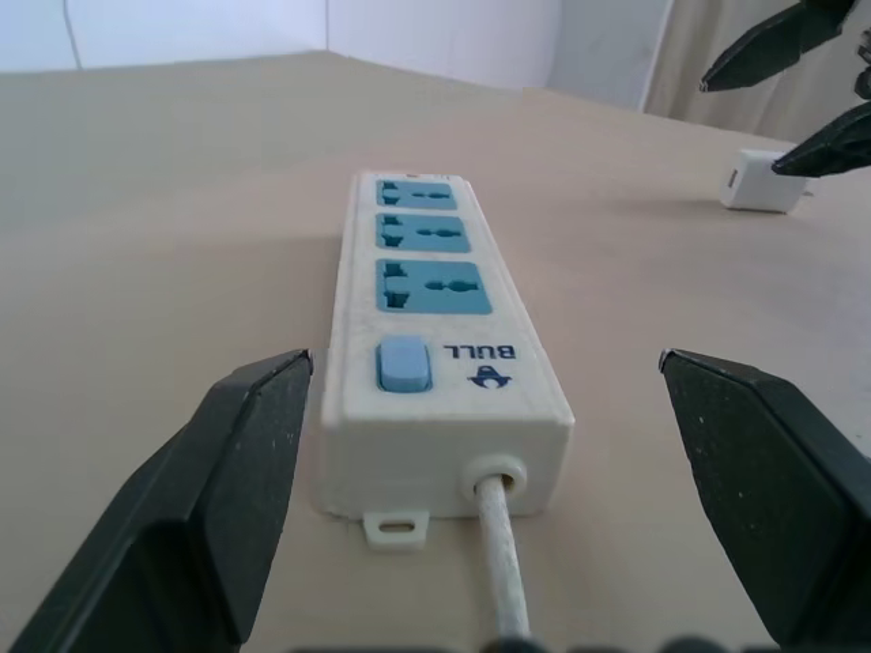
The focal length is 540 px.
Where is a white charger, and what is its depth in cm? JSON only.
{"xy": [765, 184], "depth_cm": 35.2}
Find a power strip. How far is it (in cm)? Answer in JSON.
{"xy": [441, 340], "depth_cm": 14.0}
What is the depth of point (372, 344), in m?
0.136
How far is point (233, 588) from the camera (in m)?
0.066
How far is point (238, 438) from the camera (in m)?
0.068
